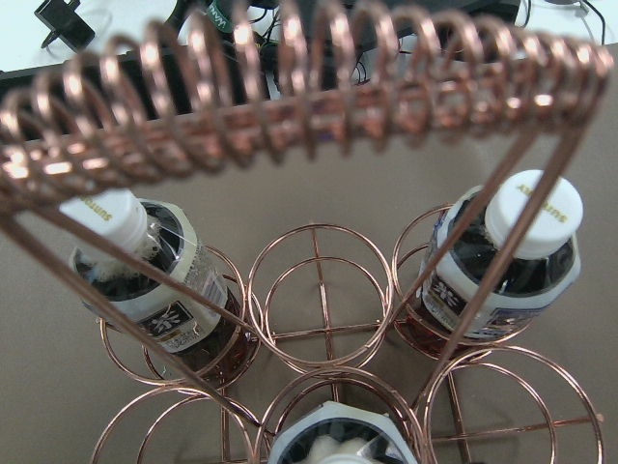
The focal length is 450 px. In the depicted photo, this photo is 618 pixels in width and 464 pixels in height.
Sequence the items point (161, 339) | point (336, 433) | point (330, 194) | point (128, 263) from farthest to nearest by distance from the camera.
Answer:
point (330, 194) → point (161, 339) → point (336, 433) → point (128, 263)

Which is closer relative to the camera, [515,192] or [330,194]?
[515,192]

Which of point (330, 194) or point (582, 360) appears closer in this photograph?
point (582, 360)

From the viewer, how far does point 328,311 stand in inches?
14.70

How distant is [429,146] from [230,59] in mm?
218

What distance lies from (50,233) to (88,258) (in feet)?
0.91

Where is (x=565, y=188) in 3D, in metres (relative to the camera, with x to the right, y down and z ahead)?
(0.094, -0.017, 0.165)

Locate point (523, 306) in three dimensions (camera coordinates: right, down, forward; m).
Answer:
(0.091, 0.031, 0.192)

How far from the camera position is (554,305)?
1.188 ft

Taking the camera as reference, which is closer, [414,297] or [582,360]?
[414,297]

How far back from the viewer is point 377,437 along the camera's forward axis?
0.17 metres

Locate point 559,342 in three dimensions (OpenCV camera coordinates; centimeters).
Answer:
(19.5, 8.4, 35.0)

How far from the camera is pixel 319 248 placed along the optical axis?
400 millimetres

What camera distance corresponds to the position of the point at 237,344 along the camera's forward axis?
32.4cm

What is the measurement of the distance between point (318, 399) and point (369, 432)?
0.607ft

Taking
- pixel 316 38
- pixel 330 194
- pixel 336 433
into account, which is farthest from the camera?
pixel 330 194

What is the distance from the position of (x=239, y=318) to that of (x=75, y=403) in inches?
7.99

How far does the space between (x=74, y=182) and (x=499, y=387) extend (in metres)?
0.35

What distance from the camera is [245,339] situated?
34.3 cm

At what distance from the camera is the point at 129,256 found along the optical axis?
113 millimetres

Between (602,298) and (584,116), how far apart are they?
1.204ft

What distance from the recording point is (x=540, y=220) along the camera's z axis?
6.39 inches

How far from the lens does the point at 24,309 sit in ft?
1.30
